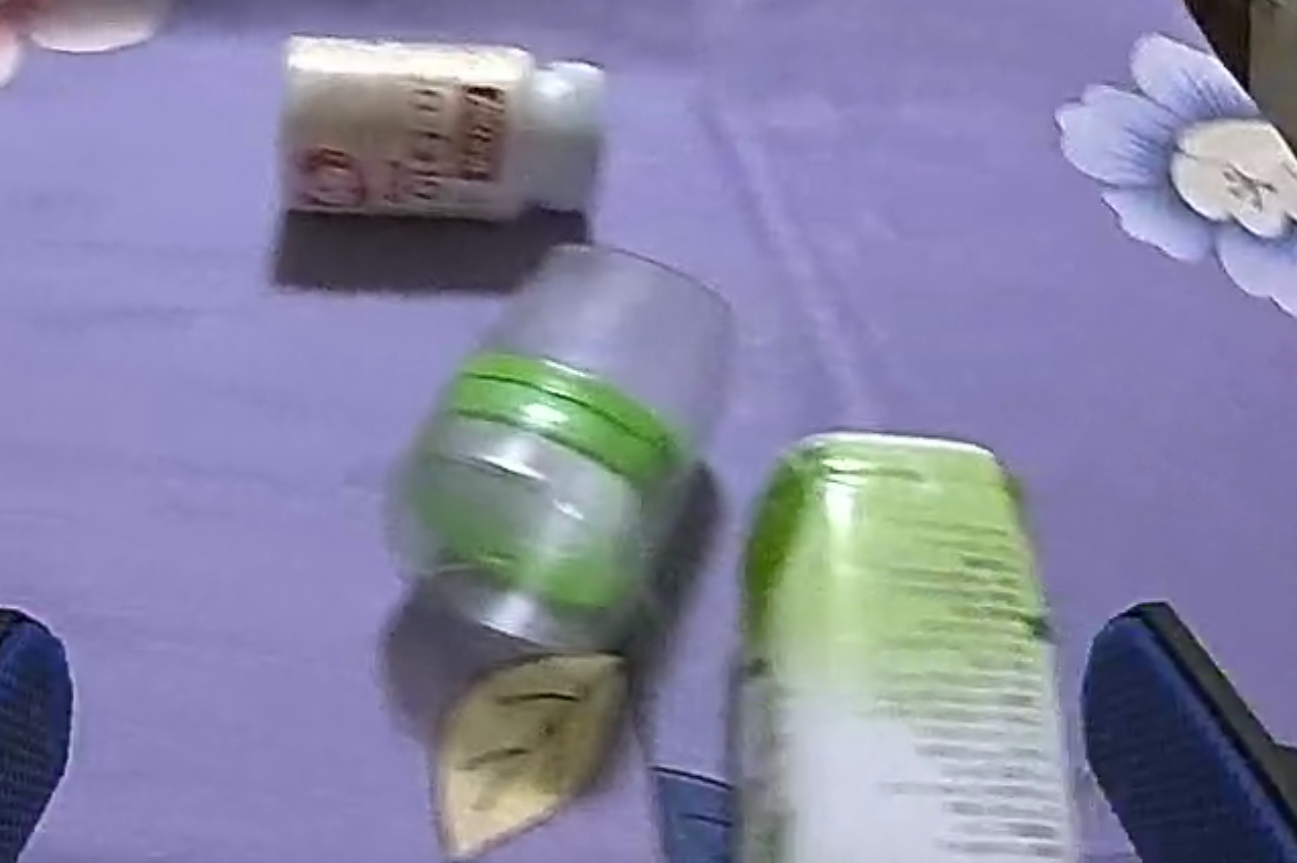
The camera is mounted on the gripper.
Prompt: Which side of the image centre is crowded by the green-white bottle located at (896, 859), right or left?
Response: Right.

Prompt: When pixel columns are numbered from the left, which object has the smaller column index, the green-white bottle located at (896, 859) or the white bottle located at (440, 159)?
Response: The white bottle.

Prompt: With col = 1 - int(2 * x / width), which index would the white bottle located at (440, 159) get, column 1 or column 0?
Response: Column 1.

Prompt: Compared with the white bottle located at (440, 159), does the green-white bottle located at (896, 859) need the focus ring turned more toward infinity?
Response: No.

